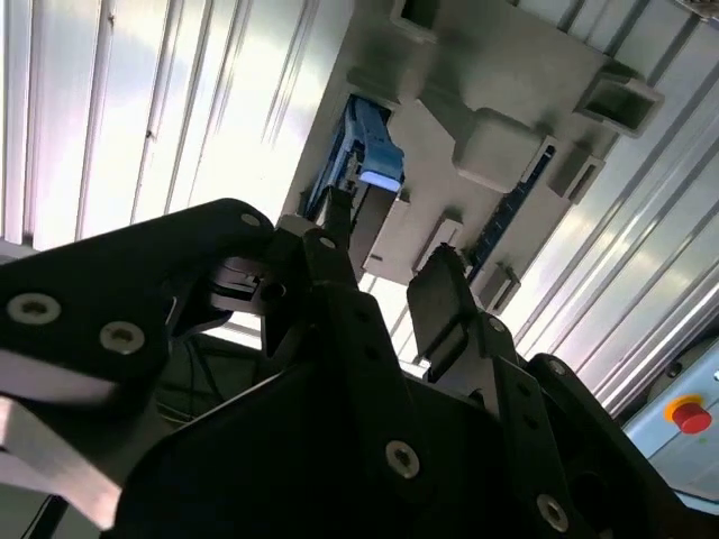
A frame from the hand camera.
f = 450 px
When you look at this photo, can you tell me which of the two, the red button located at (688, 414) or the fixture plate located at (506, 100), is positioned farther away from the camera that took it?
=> red button
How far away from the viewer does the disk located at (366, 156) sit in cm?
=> 17.7
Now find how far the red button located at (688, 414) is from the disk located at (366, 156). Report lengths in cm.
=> 43.1
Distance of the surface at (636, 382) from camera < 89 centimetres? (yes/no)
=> yes
